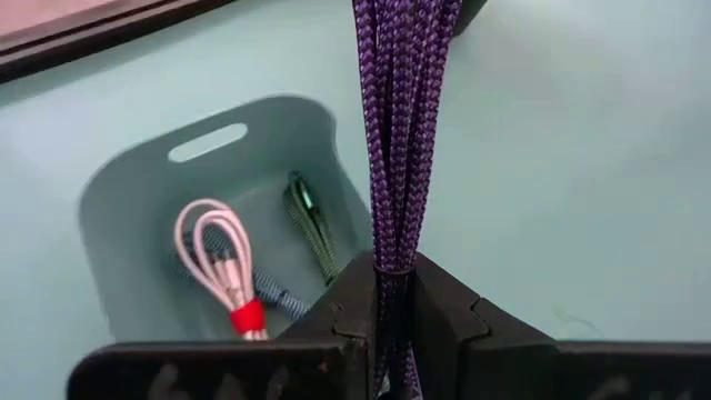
**Verify: the spot at pixel x=680, y=19 has smaller depth from the camera than the spot at pixel x=479, y=139. Reply YES or NO.**
NO.

**Which object, the spot at pixel x=319, y=187 or the spot at pixel x=378, y=313, has more distance to the camera?**
The spot at pixel x=319, y=187.

**distance from camera to the spot at pixel x=552, y=120?**
Roughly 13.5 inches.

**What is the distance between the camera and the spot at pixel x=551, y=95?**
Roughly 13.8 inches.

**What distance is the spot at pixel x=489, y=199 from the camera at?**
Roughly 12.7 inches.

